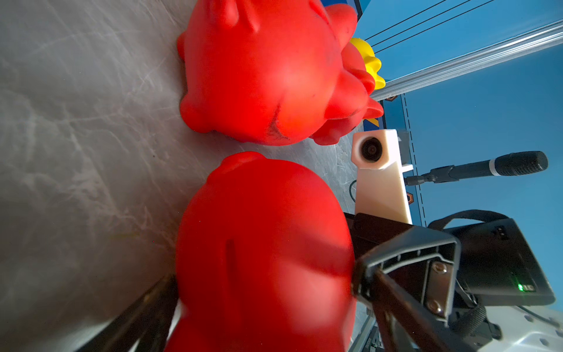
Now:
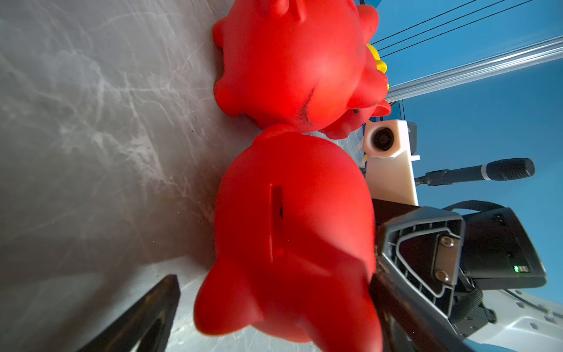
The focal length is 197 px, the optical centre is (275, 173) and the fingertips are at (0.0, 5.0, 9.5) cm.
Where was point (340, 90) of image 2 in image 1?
[312, 102]
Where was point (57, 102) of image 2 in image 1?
out of view
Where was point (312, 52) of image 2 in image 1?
[272, 65]
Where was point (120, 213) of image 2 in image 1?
[60, 260]
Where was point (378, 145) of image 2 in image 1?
[366, 155]
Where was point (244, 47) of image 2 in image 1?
[200, 60]
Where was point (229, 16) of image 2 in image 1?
[188, 29]
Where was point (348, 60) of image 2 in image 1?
[316, 69]
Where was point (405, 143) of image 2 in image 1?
[394, 154]
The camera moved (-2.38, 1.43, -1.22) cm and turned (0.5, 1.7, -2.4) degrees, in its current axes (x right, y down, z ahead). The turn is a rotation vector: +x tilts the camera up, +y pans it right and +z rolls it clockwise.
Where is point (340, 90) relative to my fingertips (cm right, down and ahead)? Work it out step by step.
In image 1: (312, 102)
Lens distortion: small
Corrected for the turn = (312, 102) rotated by (-0.5, -1.7, 2.4) degrees = (309, 106)
Parallax in x = 309 - 340 = -31 px
Pixels from centre = 309 - 275 = 34 px
Depth = (focal length * move right - pixels from centre * move ahead) / parallax = (197 * (-2.38) - 34 * (-1.22)) / (-31) = (-468.86 - (-41.48)) / (-31) = -427.38 / (-31) = 13.8 cm
Right of the camera ≈ 4.6 cm
Down from the camera ≈ -5.4 cm
From the fingertips = (right, down, depth) - fingertips = (4.6, -5.4, 13.8) - (0.0, 5.0, 9.5) = (4.6, -10.4, 4.3) cm
Would closing now pinch that exact spot? no
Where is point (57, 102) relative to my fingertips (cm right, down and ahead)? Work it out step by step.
In image 1: out of view, so can't triangulate
Depth ≈ 8.2 cm
Right of the camera ≈ -9.1 cm
Down from the camera ≈ -2.7 cm
From the fingertips = (right, down, depth) - fingertips = (-9.1, -2.7, 8.2) - (0.0, 5.0, 9.5) = (-9.1, -7.7, -1.3) cm
Would closing now pinch that exact spot? no
